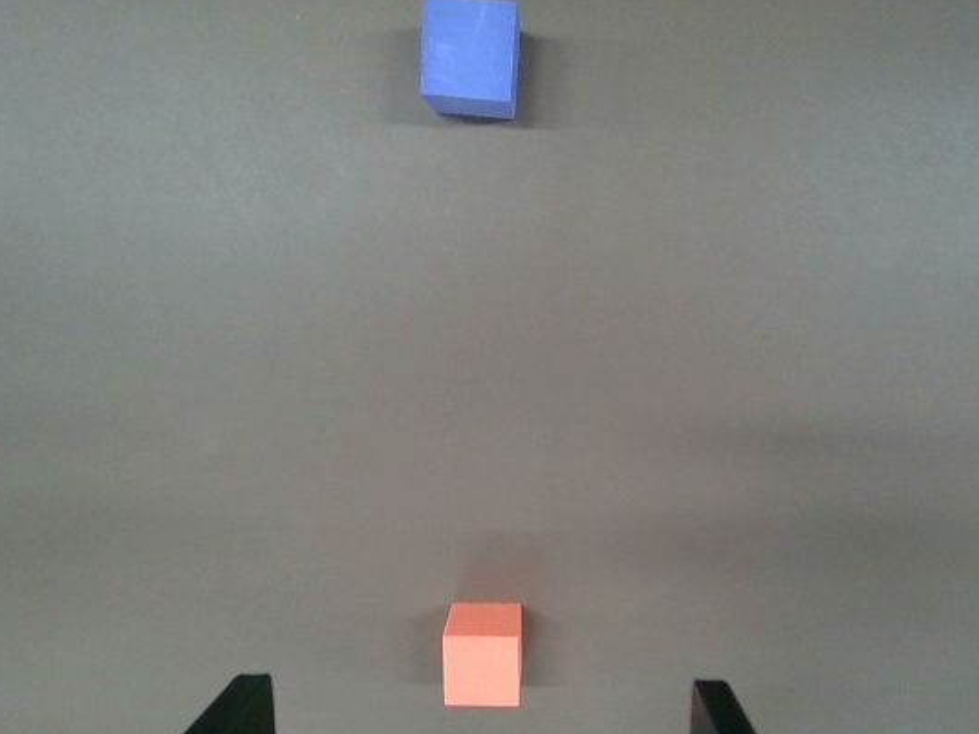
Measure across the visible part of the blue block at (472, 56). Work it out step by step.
Actual size: about 6.2 cm
Edge pixels: (423, 54), (518, 59)
Size in the image = sqrt((518 - 423)^2 + (59 - 54)^2) = 95 px
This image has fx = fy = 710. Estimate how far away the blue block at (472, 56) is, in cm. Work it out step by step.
Distance from the camera = focal length * actual size / size in the image = 710 * 6.2 / 95 = 46.3 cm
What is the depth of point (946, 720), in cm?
63.6
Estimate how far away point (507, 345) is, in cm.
55.9
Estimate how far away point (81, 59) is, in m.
0.513
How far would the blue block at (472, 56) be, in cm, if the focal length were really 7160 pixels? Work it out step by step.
Distance from the camera = focal length * actual size / size in the image = 7160 * 6.2 / 95 = 467.3 cm
